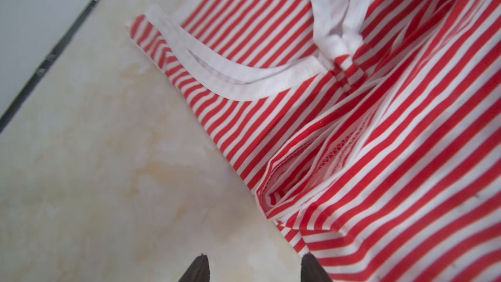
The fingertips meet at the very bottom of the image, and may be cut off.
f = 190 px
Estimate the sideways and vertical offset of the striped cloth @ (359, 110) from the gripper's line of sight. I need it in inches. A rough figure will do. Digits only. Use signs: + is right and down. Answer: (3, -2)
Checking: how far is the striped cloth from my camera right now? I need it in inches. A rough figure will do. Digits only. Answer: 5
